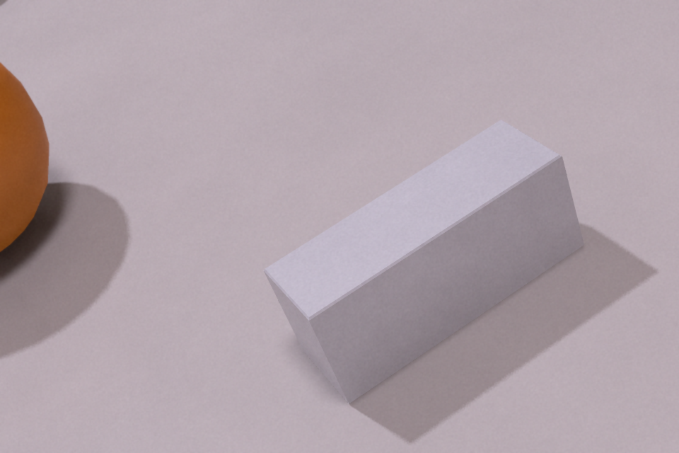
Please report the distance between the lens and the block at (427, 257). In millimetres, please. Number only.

249

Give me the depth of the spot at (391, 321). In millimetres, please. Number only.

252

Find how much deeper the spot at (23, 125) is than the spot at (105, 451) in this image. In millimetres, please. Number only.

62

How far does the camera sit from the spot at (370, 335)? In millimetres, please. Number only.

251

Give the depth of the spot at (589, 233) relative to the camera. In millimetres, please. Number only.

276

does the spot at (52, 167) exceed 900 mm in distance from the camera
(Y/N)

N

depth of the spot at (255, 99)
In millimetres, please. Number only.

381

